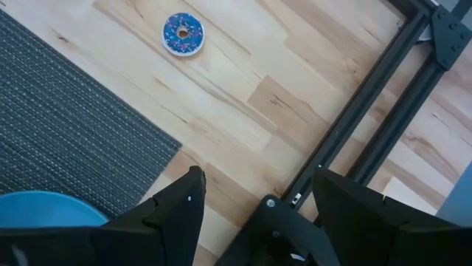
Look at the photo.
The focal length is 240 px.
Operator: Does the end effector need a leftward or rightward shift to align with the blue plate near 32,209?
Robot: left
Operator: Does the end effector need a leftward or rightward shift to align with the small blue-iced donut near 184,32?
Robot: left
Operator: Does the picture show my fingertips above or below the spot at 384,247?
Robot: above
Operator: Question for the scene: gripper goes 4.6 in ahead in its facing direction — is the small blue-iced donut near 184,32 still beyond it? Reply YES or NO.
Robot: YES
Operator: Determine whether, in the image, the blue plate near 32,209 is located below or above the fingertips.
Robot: below
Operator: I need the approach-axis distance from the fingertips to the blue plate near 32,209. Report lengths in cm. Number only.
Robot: 11.8
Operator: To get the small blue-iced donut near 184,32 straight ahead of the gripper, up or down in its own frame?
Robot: up
